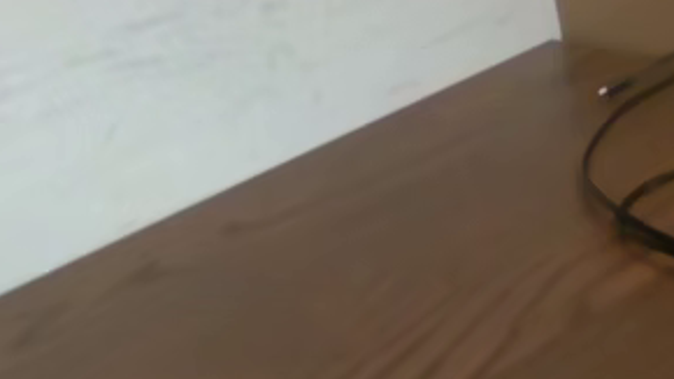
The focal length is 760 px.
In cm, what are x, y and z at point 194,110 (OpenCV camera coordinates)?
(-11.7, -6.4, 62.7)

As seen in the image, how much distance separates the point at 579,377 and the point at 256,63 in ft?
1.296

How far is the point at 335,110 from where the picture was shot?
2.240ft

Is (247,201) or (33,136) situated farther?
(247,201)

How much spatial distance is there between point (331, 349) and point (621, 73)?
39.1cm

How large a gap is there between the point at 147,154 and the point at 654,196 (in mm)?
384

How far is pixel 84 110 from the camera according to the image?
23.18 inches

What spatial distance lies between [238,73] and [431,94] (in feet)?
0.629

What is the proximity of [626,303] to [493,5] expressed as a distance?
415mm

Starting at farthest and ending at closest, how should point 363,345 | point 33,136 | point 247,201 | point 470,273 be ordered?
point 247,201, point 33,136, point 470,273, point 363,345

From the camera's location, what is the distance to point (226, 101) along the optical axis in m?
0.637

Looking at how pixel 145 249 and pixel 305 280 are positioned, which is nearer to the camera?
pixel 305 280

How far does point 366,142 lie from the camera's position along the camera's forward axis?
66.8 cm

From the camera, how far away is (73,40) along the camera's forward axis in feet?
1.879

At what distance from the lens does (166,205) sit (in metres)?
0.637

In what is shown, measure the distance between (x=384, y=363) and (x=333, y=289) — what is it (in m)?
0.088

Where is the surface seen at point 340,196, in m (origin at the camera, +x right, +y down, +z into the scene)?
(0.003, 0.006, 0.585)

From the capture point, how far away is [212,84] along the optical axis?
0.629 metres

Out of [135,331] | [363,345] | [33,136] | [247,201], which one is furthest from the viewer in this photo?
[247,201]

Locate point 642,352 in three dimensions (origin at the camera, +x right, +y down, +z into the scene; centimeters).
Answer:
(14.4, 7.6, 34.8)

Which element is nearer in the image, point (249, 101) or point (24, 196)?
point (24, 196)

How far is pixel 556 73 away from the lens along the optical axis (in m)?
0.692

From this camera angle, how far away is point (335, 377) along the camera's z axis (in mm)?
392
